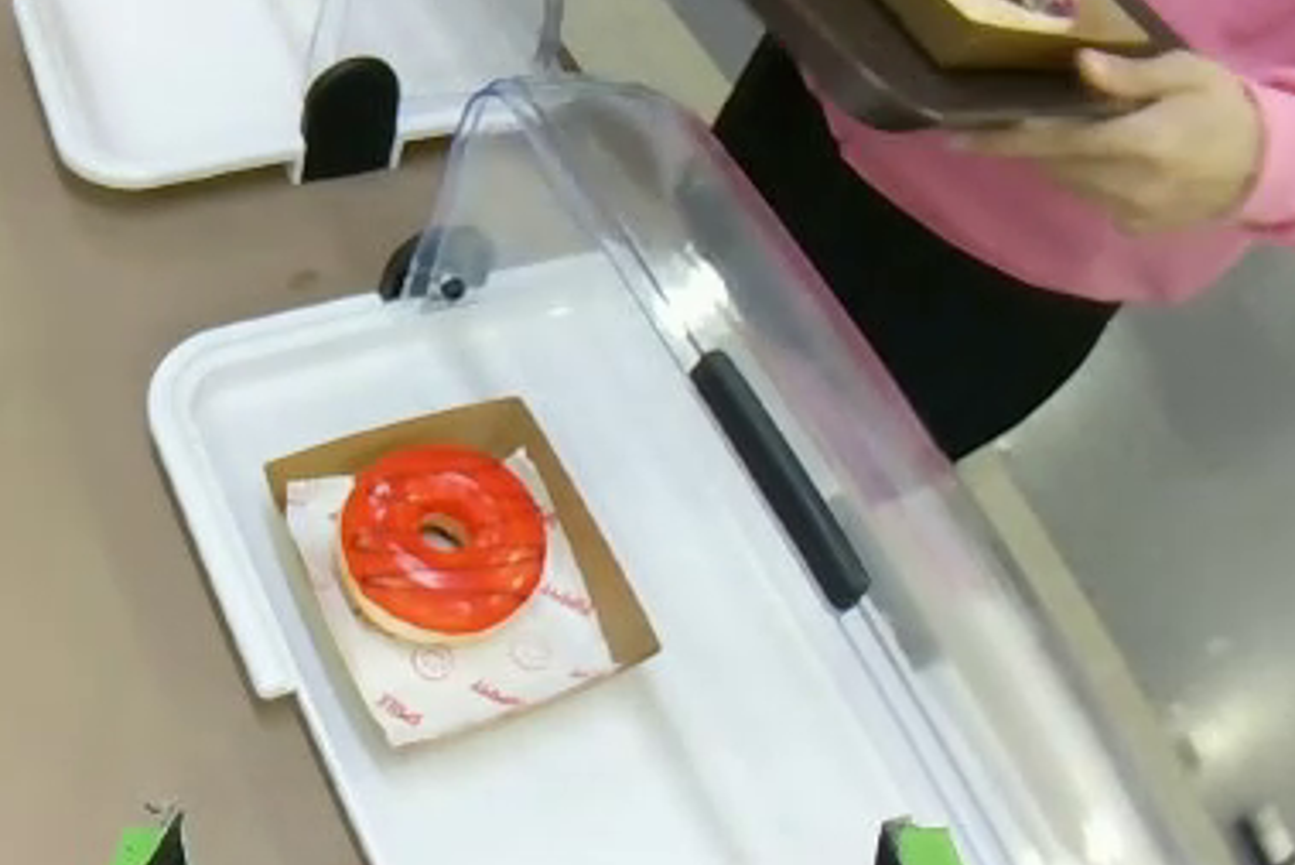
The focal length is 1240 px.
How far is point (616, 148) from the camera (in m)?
0.47
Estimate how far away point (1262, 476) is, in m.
2.14
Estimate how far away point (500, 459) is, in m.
0.57
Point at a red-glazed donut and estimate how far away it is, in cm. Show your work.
Pixel: (442, 535)
Edges: (339, 543), (544, 543)
Size in the image = 544 − 339 = 205 px
Real size ≈ 8.8 cm
Depth = focal length × real size ÷ size in the image = 1240 × 8.8 ÷ 205 = 53.2 cm
